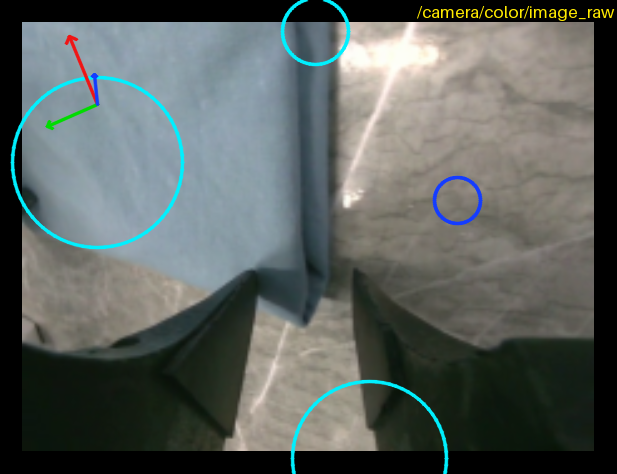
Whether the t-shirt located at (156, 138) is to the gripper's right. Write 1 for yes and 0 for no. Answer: 0
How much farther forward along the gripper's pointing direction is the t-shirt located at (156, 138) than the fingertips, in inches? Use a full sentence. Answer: The t-shirt located at (156, 138) lies ahead of the gripper tips, along the gripper axis, by 2.3 inches.
